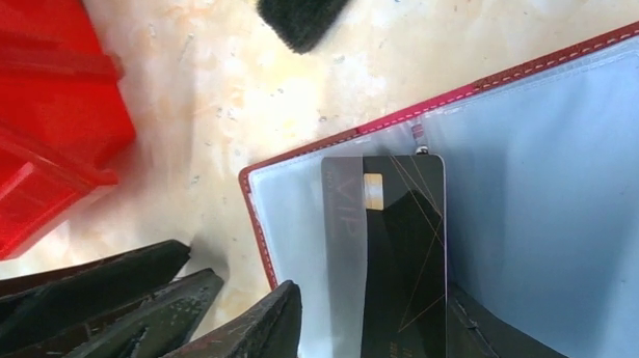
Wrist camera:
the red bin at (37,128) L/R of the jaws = left
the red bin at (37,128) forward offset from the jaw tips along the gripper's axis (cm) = 6.4
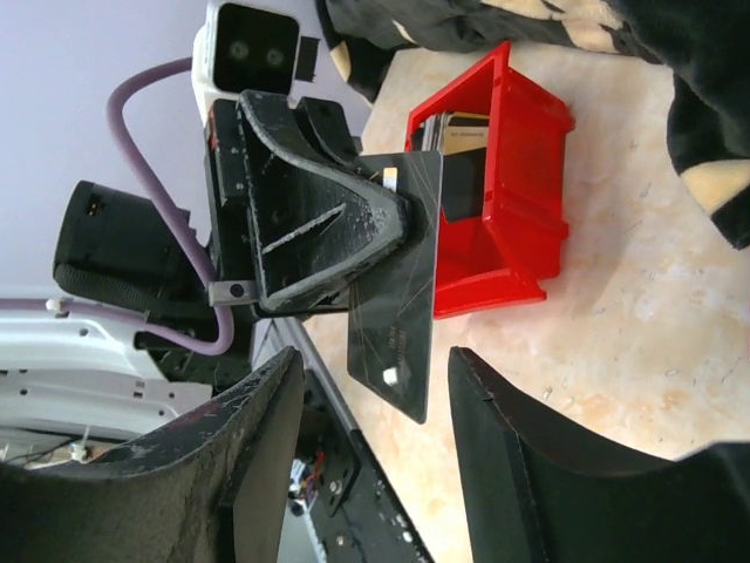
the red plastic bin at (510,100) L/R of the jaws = right
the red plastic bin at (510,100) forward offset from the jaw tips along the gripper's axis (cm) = 24.2
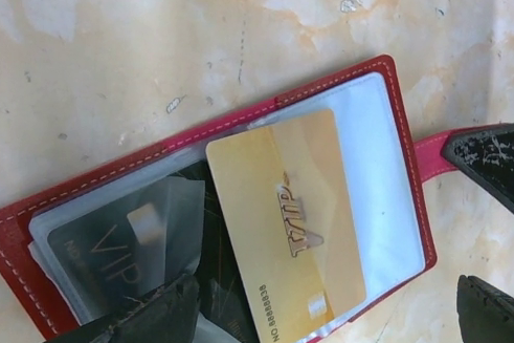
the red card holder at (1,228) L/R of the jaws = left
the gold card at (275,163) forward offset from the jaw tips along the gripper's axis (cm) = 4.2
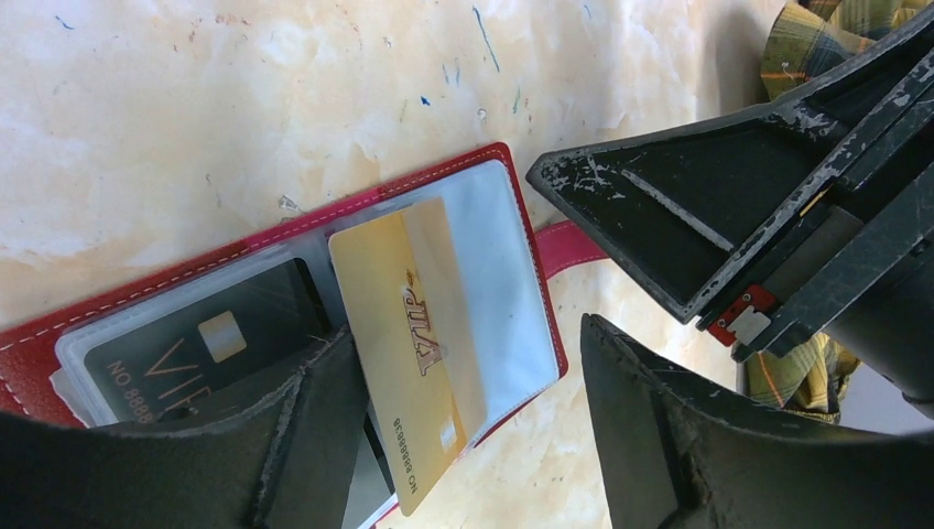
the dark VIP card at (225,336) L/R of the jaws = left
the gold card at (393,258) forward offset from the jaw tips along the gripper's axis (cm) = 0.5
